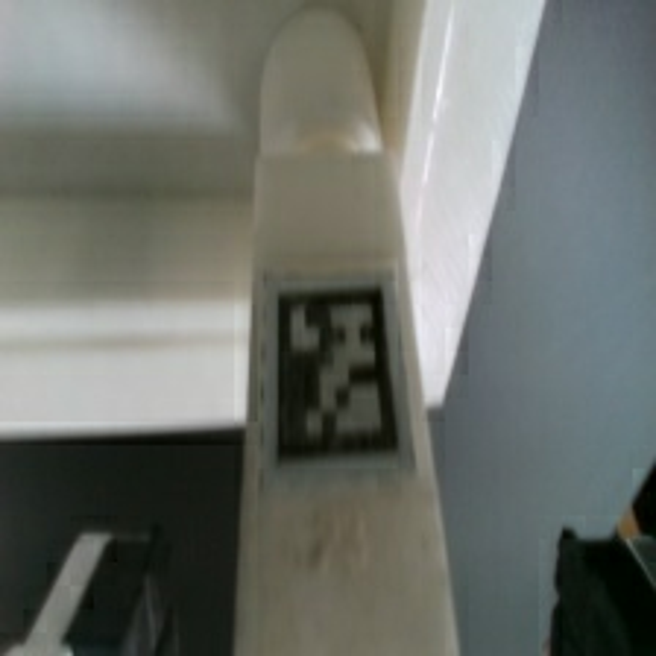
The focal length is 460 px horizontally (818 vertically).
What's the camera's distance to pixel <484, 256>? Tell me briefly.

Estimated at 16.9 cm.

What's the camera's distance to pixel <408, 572>? Tell me briefly.

Estimated at 6.7 cm.

What's the camera's distance to pixel <188, 259>? Tell me briefly.

Estimated at 13.2 cm.

What's the camera's distance to the leg at <341, 352>? Tell me briefly.

Estimated at 8.1 cm.

What's the camera's distance to pixel <563, 288>? Tell me briefly.

Estimated at 18.1 cm.

What's the camera's distance to pixel <124, 341>? Tell me briefly.

Estimated at 12.8 cm.

Report the depth value at pixel <393, 183>. Tell me briefly.

Roughly 9.9 cm.

